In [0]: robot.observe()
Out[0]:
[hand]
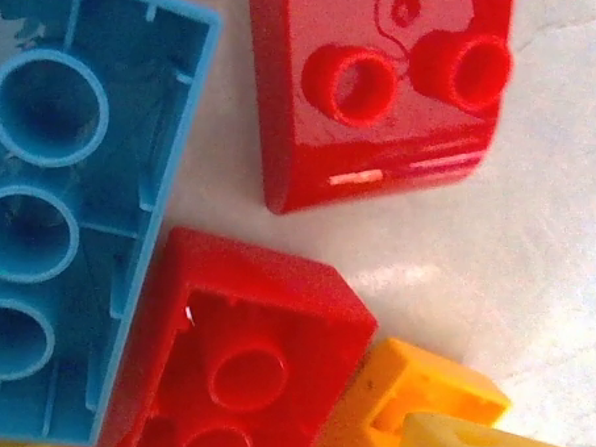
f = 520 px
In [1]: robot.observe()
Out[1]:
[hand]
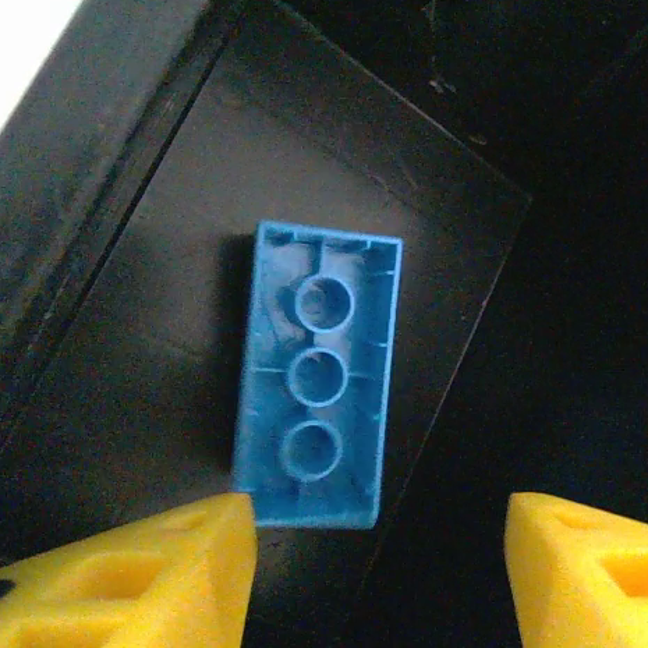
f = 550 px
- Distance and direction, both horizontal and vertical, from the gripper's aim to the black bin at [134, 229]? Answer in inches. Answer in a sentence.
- In its own frame, the gripper should go toward the black bin at [134, 229] by 2in left and 1in up.
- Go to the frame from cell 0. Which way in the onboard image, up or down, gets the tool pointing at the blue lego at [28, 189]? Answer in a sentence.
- To aim directly at the blue lego at [28, 189], the end effector must shift, in its own camera frame, up.
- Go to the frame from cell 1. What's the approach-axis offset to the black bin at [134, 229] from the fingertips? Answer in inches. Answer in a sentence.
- The approach depth from the fingertips to the black bin at [134, 229] is about 2in.
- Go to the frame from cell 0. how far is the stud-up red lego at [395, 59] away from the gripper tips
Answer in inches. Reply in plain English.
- Straight-line range from the fingertips to the stud-up red lego at [395, 59]: 3in.
